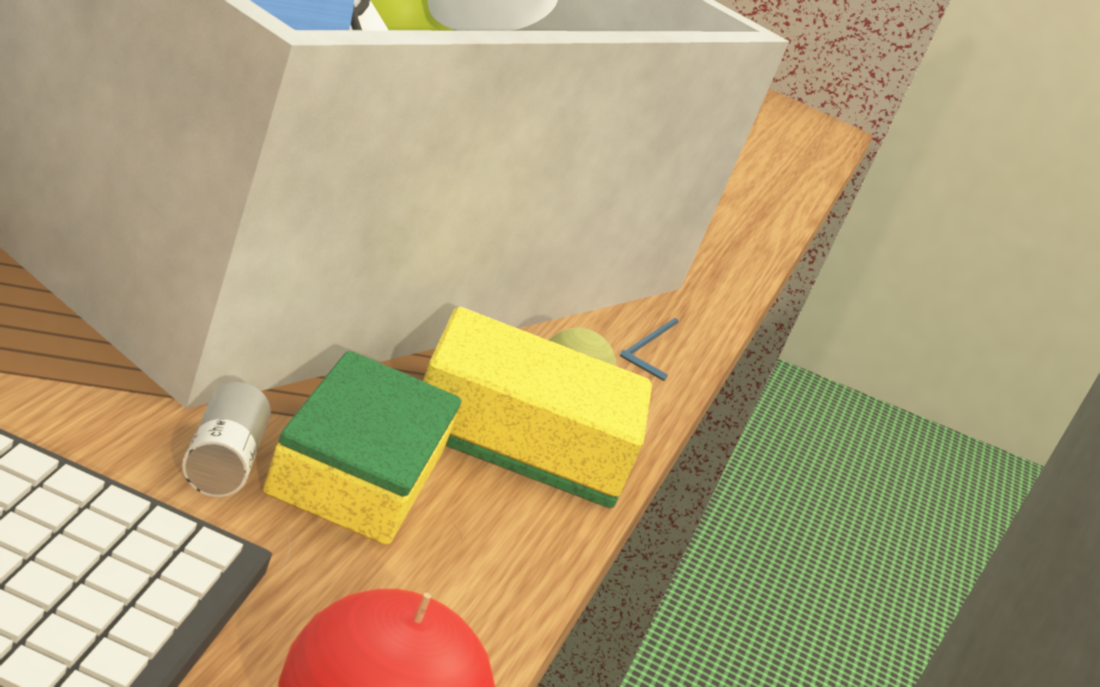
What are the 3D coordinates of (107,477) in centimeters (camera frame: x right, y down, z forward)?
(-16.6, 5.1, 58.3)

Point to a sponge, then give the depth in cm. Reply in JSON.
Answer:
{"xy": [540, 407], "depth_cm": 70.0}

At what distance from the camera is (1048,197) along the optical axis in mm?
3163

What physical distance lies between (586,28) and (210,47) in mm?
397

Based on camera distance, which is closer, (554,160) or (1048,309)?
(554,160)

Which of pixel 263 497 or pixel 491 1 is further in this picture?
pixel 491 1

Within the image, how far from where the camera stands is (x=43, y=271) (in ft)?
2.339

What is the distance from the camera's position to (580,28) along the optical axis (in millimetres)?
980

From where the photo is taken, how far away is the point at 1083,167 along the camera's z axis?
10.259 feet

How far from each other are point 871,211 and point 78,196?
2.703 meters

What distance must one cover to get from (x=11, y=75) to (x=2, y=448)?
213 millimetres

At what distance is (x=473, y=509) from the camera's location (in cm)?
67.8

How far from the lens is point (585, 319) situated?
0.892 metres

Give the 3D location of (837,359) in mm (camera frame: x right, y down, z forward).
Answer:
(626, 35, 3378)

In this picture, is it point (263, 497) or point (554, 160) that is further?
point (554, 160)

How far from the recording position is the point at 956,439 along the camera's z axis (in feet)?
11.013

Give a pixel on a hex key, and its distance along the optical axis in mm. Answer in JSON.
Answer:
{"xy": [642, 343], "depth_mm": 881}

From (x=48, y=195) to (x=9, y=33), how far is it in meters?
0.075

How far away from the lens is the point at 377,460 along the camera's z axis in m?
0.625
